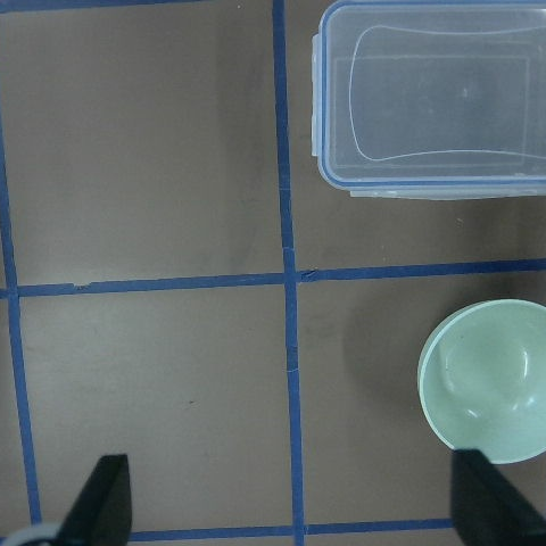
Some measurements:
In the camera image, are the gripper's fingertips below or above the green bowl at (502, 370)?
below
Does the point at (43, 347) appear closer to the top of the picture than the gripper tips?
yes
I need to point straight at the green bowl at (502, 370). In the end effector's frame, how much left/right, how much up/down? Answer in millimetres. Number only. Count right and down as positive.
(212, 62)
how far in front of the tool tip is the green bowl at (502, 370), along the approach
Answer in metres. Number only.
0.303
